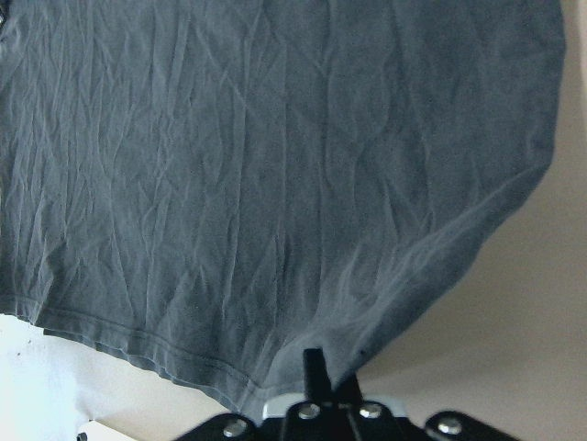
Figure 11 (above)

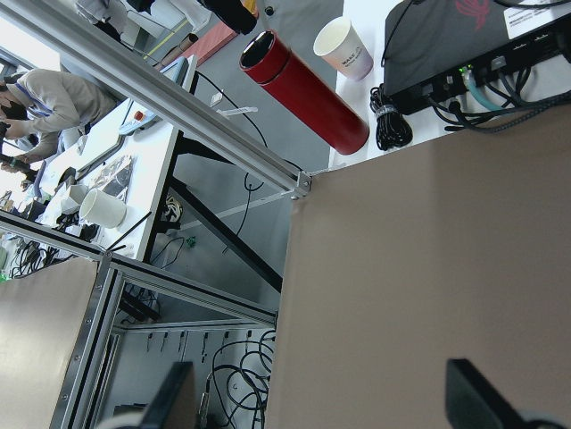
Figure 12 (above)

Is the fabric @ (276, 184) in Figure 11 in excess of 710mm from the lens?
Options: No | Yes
No
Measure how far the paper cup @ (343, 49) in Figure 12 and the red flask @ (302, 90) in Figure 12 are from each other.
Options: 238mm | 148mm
148mm
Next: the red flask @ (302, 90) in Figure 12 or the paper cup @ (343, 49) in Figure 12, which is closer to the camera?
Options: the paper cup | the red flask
the red flask
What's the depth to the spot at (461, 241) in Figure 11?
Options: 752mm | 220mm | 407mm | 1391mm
220mm
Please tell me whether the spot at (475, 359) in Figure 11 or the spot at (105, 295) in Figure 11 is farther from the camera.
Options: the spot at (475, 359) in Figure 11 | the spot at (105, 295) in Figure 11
the spot at (105, 295) in Figure 11
